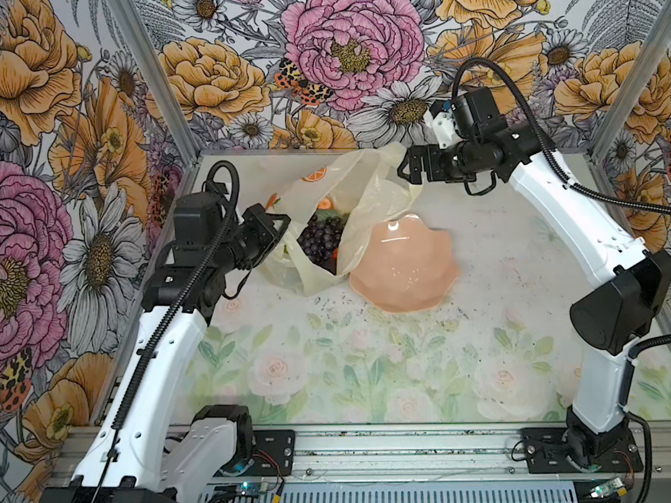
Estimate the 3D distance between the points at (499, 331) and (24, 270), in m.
0.868
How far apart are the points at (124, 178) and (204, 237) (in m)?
0.532
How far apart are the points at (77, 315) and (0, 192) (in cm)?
27.9
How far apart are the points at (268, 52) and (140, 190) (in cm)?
45.6
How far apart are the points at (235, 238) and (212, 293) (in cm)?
11.8
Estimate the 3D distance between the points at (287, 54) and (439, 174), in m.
0.549
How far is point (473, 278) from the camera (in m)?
0.991
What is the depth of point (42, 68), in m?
0.722
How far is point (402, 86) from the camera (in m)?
1.120
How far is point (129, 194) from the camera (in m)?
0.976
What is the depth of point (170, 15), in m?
0.971
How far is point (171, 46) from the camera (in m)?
1.028
